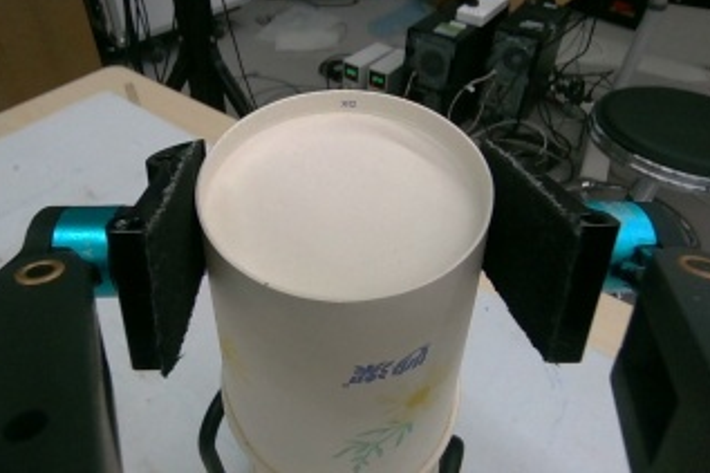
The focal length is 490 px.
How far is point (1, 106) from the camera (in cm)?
177.6
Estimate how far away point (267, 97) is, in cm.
196.4
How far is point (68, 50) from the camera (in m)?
1.863
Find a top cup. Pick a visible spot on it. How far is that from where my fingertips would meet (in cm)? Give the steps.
Where the fingertips would meet: at (340, 231), depth ≈ 11.2 cm
Top cup: at (348, 305), depth ≈ 7.8 cm
Ahead = object depth - fingertip depth = 7.8 - 11.2 = -3.4 cm
Right of the fingertips ≈ -0.1 cm
Down from the fingertips ≈ 1.0 cm
Straight-line distance = sqrt(ahead^2 + right^2 + down^2) = sqrt((-3.4)^2 + (-0.1)^2 + 1.0^2) = 3.5 cm
